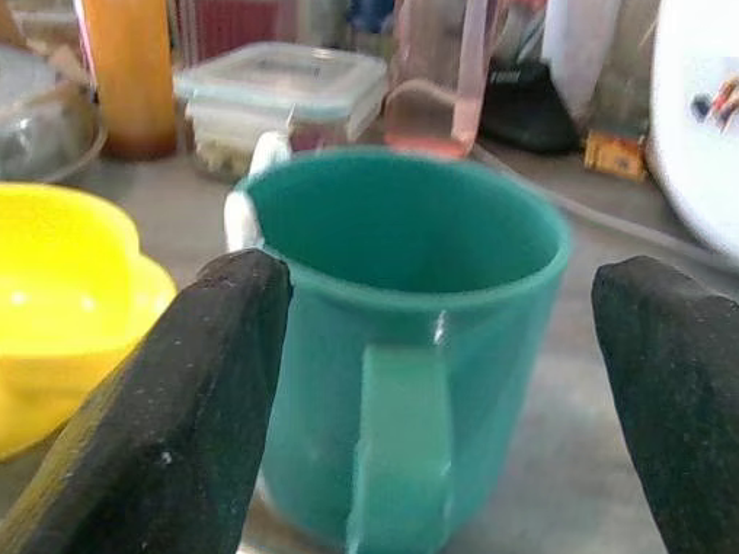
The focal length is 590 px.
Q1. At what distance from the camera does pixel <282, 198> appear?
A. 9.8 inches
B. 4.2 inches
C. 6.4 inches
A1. C

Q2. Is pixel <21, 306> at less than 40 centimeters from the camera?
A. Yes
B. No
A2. A

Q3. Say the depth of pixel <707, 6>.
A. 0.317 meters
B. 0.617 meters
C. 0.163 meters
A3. A

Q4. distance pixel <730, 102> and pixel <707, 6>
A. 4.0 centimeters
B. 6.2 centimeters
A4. B

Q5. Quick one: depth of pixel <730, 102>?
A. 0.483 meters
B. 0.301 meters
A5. B

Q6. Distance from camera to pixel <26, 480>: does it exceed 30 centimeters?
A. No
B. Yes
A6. A

